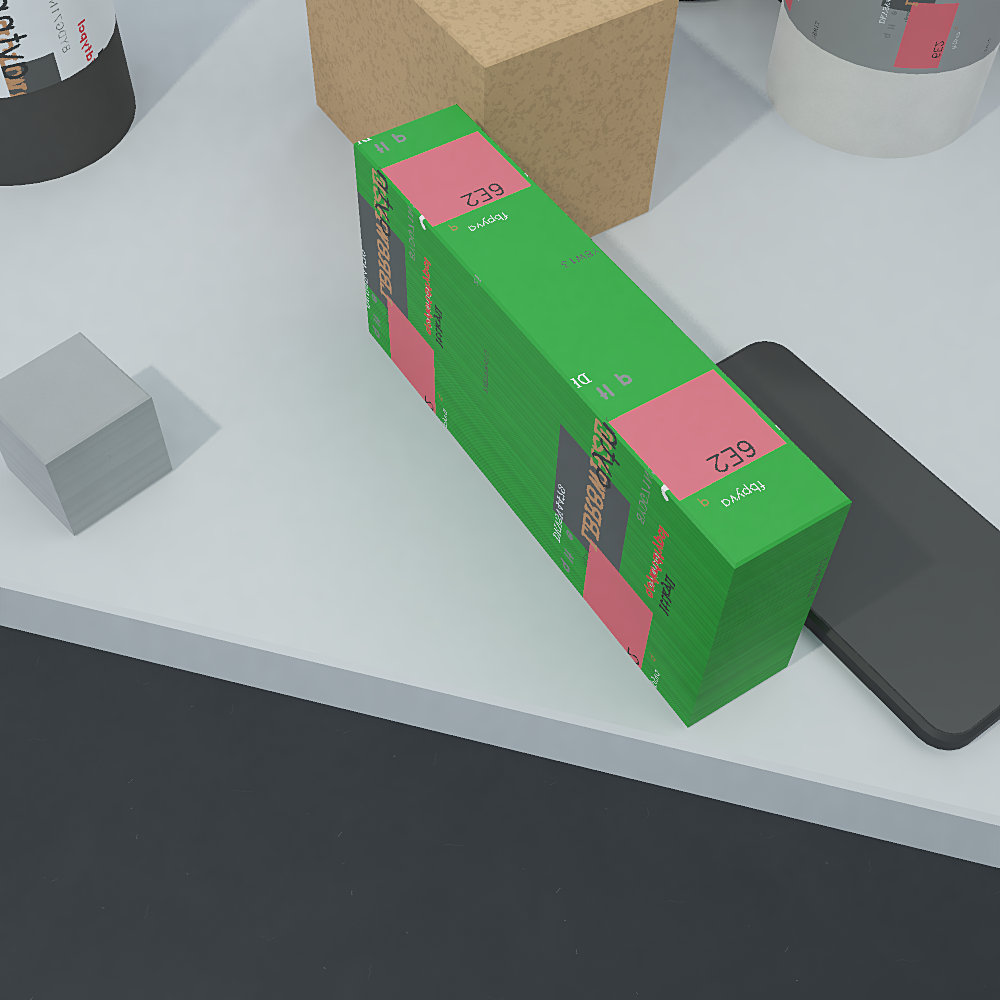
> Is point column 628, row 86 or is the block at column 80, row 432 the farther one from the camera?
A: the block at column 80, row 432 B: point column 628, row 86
B: point column 628, row 86
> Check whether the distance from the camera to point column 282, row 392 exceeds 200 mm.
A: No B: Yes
B: Yes
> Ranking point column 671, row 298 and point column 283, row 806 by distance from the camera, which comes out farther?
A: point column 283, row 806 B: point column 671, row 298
A: point column 283, row 806
